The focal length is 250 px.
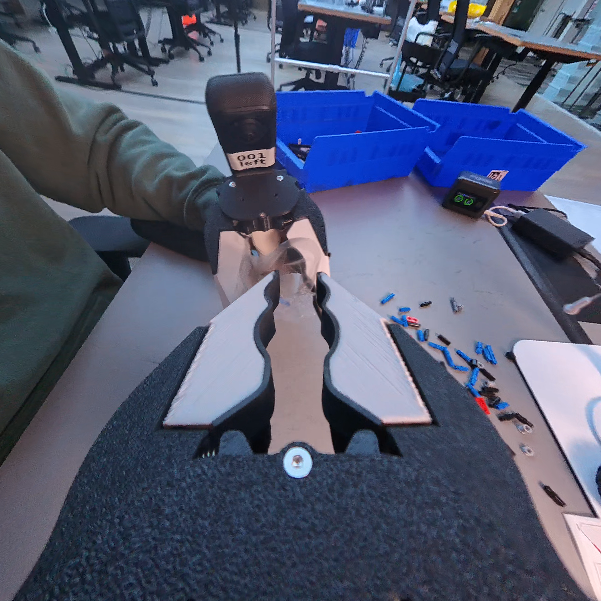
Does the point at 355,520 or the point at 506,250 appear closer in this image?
the point at 355,520

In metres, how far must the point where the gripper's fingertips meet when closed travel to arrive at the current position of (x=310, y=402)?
0.15

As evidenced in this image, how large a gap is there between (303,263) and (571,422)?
0.32 m

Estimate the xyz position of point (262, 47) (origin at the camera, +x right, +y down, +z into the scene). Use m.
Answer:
(-0.632, -4.176, 4.156)

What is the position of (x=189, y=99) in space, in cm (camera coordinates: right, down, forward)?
(-115.1, -208.0, 260.7)

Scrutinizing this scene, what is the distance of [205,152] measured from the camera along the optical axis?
1972mm

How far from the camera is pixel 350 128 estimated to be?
62.4 centimetres

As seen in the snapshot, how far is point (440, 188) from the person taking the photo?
0.55 m

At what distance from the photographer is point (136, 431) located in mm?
61

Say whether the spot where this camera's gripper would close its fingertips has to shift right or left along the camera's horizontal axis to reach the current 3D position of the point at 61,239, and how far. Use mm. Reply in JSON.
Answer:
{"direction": "left", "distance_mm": 267}

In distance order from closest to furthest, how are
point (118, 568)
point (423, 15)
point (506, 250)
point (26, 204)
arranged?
point (118, 568) → point (26, 204) → point (506, 250) → point (423, 15)

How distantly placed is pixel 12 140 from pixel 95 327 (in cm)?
22.3

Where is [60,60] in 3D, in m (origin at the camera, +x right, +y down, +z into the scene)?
(-2.696, -2.700, 2.837)

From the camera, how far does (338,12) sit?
6.563 ft

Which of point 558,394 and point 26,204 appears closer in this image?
point 26,204

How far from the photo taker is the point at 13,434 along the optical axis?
21.0 centimetres

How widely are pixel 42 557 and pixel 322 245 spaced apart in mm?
207

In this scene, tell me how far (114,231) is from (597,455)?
707mm

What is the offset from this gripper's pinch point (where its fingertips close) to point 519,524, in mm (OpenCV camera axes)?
(41, 56, -106)

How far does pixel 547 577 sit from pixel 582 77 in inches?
262.26

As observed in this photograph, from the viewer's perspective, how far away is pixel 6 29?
3106 mm

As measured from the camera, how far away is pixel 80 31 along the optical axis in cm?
329.4

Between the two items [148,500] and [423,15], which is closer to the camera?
[148,500]

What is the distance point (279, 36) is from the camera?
3.87m

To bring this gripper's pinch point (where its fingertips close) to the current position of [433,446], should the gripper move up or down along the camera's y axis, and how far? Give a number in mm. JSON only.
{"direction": "down", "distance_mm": 48}

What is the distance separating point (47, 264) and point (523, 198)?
0.83 meters

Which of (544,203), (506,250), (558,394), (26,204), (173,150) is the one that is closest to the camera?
(26,204)
